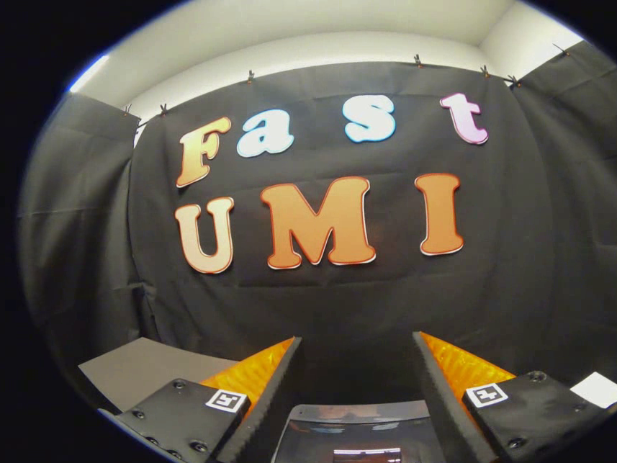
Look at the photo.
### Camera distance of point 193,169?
95.4 cm

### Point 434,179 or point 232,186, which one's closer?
point 434,179

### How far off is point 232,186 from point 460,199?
85.0 cm

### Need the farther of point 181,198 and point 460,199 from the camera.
point 181,198

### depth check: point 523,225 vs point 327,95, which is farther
point 327,95

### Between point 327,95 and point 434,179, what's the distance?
60.5 cm

